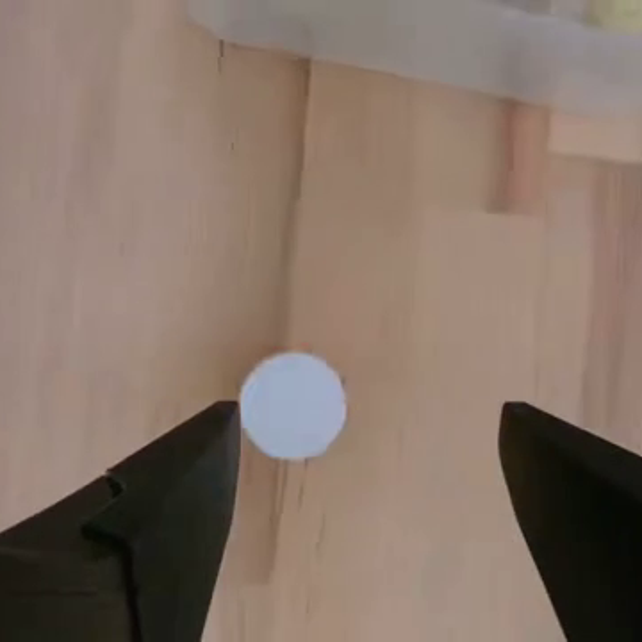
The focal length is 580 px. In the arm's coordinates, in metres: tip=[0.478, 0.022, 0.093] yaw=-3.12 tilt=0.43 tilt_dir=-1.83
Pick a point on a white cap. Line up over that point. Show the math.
White cap: pixel (293, 395)
Where the gripper would land: (346, 407)
Gap right in the image ~ -0.013 m
Gap up in the image ~ 0.003 m
Image right, in the arm's axes = (cos(yaw), sin(yaw)) = (cos(-3.12), sin(-3.12)) = (-1.000, -0.022)
Image up, in the arm's axes = (-sin(yaw), cos(yaw)) = (0.022, -1.000)
Move = gap right * image right + gap up * image up = -0.013 * (-1.000, -0.022) + 0.003 * (0.022, -1.000) = (0.013, -0.003) m
Goal = tip + move = (0.478, 0.022) + (0.013, -0.003) = (0.491, 0.019) m
Length of the move = sqrt(0.013**2 + (-0.003)**2) = 0.013 m
Lined up before the move (within 0.02 m)? 0.013 < 0.02, so yes
